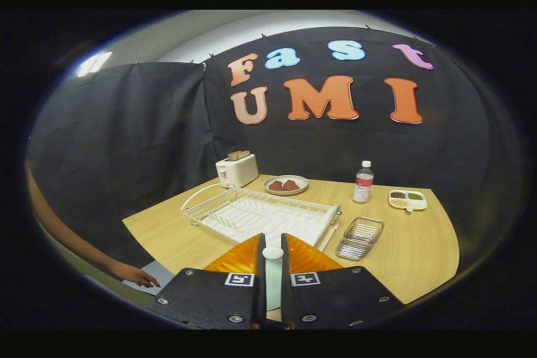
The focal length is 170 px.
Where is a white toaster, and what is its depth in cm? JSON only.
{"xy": [237, 170], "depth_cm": 76.8}
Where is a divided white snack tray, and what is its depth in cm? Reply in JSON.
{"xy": [407, 199], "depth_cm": 44.8}
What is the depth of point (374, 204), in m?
0.508
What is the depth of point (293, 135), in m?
0.884
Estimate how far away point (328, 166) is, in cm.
82.5
